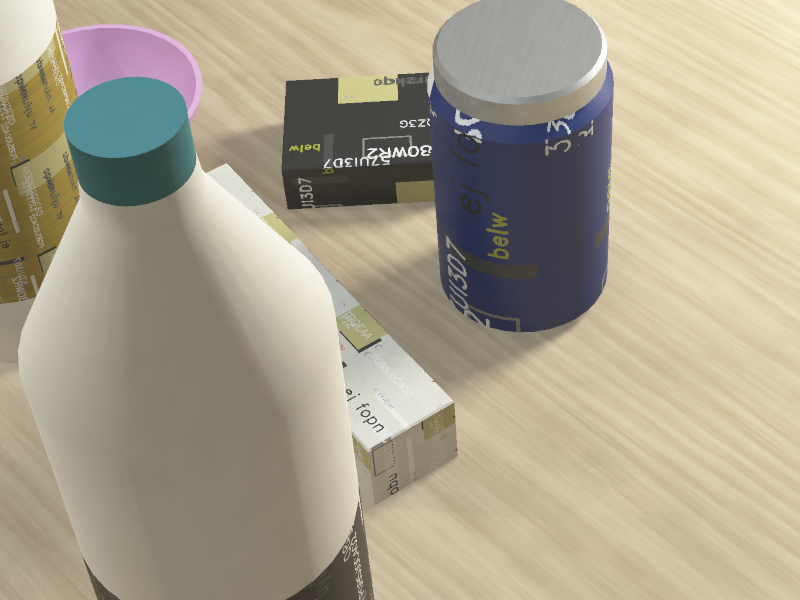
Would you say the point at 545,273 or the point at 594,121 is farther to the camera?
the point at 545,273

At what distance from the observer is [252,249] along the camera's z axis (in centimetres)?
44.4

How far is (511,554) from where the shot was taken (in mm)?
694

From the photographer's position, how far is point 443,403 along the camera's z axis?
2.302 feet

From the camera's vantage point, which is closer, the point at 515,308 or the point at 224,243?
the point at 224,243

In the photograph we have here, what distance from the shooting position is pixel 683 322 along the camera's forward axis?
77.4 centimetres

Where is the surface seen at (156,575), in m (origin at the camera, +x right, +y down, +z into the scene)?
(-0.069, 0.078, 0.484)

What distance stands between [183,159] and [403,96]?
44.3 centimetres

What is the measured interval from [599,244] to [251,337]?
33.8 cm

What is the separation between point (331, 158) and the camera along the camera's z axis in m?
0.82

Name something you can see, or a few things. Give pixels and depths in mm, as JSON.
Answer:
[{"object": "box", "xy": [357, 141], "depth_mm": 831}, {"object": "jar", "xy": [521, 161], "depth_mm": 692}]

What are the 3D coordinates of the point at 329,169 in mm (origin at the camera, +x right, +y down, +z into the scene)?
(-34, -63, 821)

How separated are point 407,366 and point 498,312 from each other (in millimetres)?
64

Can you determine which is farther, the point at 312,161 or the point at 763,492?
the point at 312,161

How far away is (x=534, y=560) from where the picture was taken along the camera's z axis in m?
0.69

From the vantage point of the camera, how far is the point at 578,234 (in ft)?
2.40

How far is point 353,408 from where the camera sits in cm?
70.3
